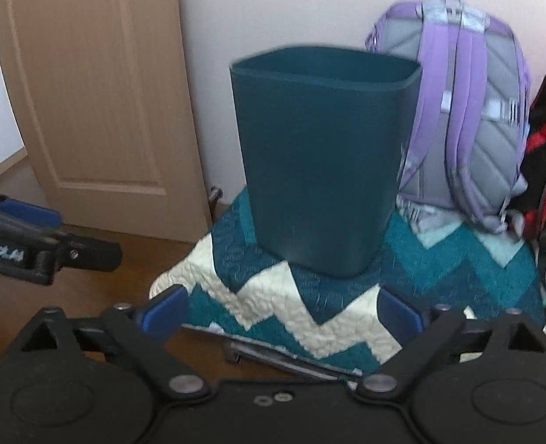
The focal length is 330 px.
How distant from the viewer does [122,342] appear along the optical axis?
0.234 ft

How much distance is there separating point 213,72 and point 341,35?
38.2cm

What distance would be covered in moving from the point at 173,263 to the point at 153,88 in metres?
0.562

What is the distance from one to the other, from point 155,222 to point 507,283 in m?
1.045

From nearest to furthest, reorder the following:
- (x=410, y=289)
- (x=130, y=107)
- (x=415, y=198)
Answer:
(x=410, y=289)
(x=415, y=198)
(x=130, y=107)

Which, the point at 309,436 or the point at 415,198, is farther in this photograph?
the point at 415,198

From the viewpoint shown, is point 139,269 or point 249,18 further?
point 139,269

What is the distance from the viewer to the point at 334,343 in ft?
1.600

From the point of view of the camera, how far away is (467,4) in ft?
1.484

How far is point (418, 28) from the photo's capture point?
0.506 metres

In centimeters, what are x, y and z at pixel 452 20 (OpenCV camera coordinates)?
(34.2, -38.6, 47.0)

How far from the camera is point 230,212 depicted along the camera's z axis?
2.026 ft

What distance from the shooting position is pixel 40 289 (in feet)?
3.161

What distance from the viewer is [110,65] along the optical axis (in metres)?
0.747

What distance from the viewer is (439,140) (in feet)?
1.763

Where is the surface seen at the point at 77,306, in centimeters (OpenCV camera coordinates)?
(-64.4, 27.9, 91.3)

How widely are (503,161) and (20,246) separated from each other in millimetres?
668

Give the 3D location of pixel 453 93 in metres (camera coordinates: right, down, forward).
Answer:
(0.331, -0.236, 0.502)

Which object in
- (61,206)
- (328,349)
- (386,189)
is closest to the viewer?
(386,189)

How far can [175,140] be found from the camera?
87.5cm

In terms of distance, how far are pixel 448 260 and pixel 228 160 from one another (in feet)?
2.469

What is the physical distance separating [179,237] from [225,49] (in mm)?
643

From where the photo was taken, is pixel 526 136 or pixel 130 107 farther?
pixel 130 107
